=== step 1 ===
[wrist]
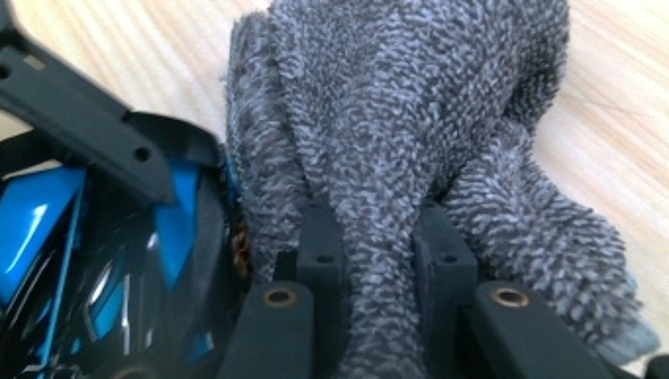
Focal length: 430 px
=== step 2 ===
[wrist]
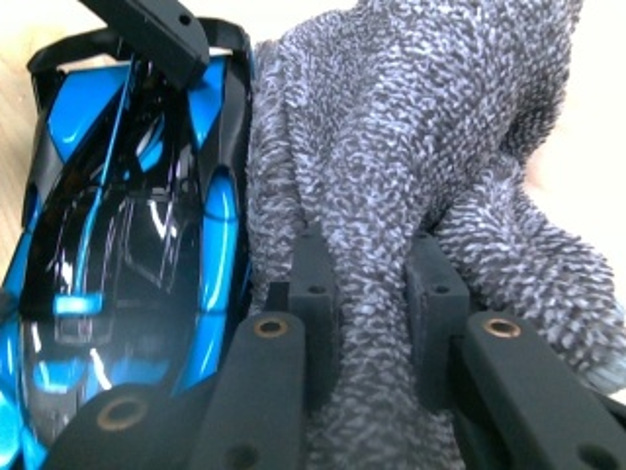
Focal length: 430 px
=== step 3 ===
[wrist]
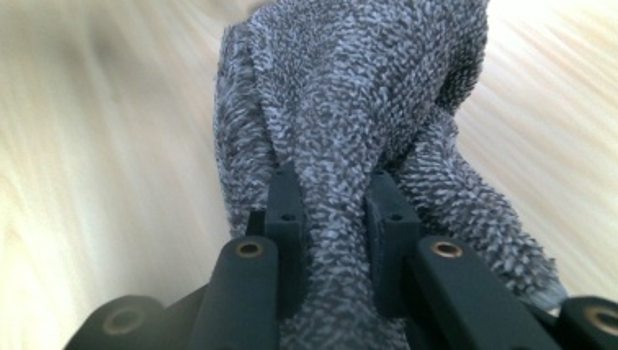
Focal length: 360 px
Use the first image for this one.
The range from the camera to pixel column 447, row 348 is seven centimetres.
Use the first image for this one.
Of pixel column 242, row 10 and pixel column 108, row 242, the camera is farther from pixel column 242, row 10.
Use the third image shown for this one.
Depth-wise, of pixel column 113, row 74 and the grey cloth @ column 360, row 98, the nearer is the grey cloth @ column 360, row 98.
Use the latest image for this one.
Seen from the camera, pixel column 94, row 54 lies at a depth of twenty-five centimetres.
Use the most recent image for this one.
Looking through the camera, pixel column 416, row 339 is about seven centimetres away.
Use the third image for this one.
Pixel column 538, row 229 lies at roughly eighteen centimetres from the camera.
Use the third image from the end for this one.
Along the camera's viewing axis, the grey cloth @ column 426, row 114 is eight centimetres out.
